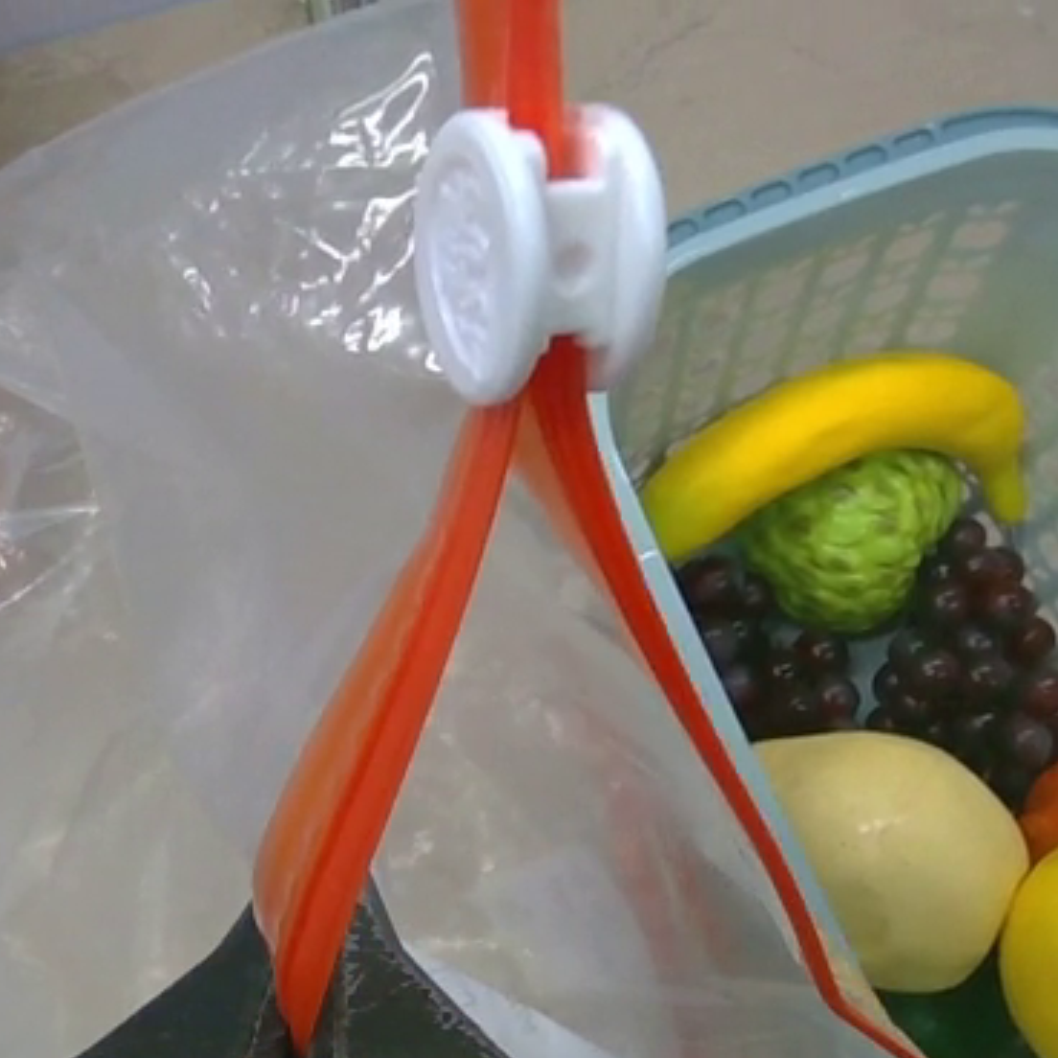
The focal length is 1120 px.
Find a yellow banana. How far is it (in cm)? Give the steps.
Pixel: (901, 401)
Endpoints: (662, 467), (1022, 430)
Span in pixels = √((1022 − 662)² + (467 − 430)²) = 362 px
True span ≈ 12.8 cm
Depth = focal length × true span / span in pixels = 1120 × 12.8 / 362 = 39.6 cm
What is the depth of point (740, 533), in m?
0.422
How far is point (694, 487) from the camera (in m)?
0.376
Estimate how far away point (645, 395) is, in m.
0.365
